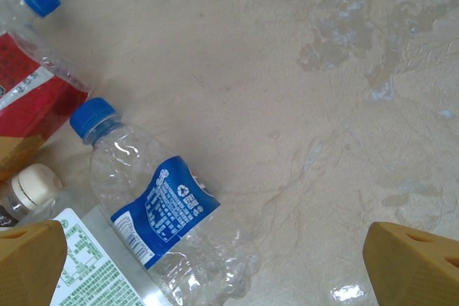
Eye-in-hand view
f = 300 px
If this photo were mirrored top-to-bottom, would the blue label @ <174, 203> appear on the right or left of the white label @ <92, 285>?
right
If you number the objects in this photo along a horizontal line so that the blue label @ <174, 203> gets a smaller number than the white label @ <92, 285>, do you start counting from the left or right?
right
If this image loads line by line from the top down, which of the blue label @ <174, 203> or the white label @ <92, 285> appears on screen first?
the blue label
